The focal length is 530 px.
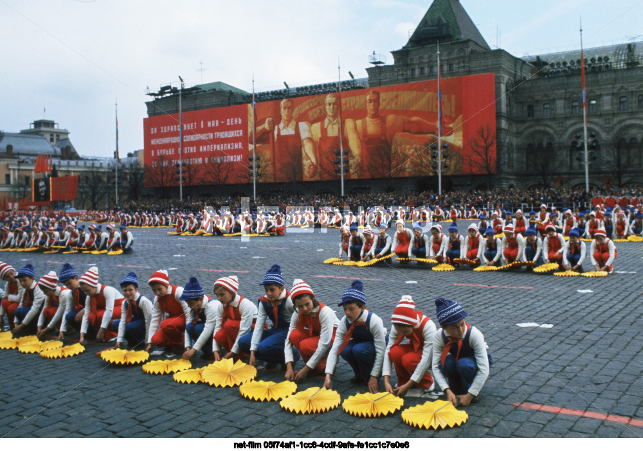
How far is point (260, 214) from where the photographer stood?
110ft

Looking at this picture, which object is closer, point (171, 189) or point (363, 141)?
point (363, 141)

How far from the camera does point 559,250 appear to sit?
13.6 meters

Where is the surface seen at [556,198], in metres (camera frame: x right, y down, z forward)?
(17.84, -2.07, 39.91)

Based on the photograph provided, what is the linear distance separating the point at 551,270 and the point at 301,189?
5301 cm

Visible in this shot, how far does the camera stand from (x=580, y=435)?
14.3 feet

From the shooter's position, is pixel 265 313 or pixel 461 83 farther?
pixel 461 83

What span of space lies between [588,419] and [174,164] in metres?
73.9

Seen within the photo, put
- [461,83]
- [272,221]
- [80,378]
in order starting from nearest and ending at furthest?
[80,378] < [272,221] < [461,83]

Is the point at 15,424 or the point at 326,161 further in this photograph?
the point at 326,161

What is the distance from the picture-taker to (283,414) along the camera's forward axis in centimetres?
507

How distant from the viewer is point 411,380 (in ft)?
17.5

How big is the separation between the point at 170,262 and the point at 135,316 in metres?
10.8

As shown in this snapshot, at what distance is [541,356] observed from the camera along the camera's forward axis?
6570 millimetres

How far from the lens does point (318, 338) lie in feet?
20.1

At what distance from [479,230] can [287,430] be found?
1455cm

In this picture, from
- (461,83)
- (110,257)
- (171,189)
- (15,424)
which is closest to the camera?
(15,424)

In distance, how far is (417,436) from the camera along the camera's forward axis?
450 centimetres

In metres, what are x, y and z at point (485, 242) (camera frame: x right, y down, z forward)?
(4.69, 0.49, 15.01)

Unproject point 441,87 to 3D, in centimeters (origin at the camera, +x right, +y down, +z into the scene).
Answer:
(1288, -1488, 5647)

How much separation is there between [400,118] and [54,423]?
56.2 m

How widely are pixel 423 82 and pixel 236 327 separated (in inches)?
2146

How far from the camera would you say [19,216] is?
4434 cm
